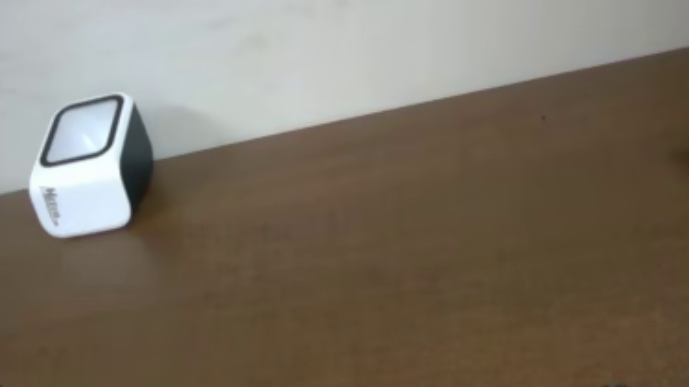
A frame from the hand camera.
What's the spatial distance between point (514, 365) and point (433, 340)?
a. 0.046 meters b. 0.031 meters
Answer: a.
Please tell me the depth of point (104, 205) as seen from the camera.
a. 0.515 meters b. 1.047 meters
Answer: a.
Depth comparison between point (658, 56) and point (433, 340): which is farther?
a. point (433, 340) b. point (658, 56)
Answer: b.
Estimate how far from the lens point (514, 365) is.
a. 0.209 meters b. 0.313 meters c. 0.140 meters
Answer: b.
